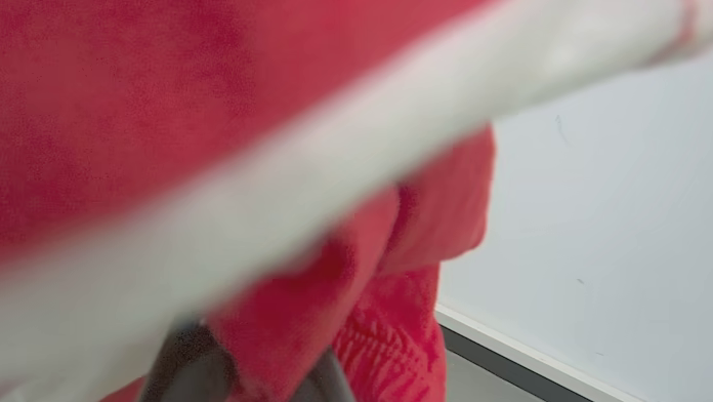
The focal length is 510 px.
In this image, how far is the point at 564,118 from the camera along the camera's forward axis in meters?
0.59

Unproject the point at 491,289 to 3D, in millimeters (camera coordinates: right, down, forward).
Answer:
(181, 123, 734)

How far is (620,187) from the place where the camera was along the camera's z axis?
58.8 cm

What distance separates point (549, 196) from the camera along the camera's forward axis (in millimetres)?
634

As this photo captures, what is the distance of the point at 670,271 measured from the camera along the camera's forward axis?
593 millimetres

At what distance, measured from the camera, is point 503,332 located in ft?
2.46

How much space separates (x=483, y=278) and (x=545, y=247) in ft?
0.33

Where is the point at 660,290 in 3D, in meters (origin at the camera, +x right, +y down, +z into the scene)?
(0.327, 0.099, 0.608)

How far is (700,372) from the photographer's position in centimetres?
61.7

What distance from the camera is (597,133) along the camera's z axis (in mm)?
579

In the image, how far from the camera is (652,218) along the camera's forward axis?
0.58m

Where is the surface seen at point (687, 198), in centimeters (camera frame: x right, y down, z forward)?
(32.1, -0.1, 55.6)

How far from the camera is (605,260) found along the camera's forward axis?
2.064 ft
